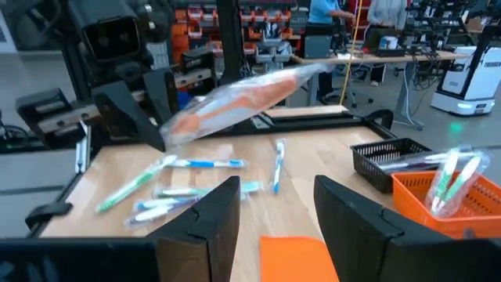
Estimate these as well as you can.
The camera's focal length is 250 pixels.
distance from camera to the toothbrush seen at [117, 197]? I need it in inches. Reply in plain English.
Answer:
Roughly 17.6 inches.
Hey, is the orange accent seen at [296, 262] within 4.5 inches of your fingertips right now?
Answer:
Nope
Sideways adjustment for the toothbrush seen at [117, 197]? I need it in inches. Reply in plain English.
Answer:
It's 9.8 inches to the left.
Measure how far the toothbrush seen at [117, 197] sits above or below the gripper's centerline in the wrist view. I need it in inches. Reply in plain English.
Answer:
You need 7.6 inches down.
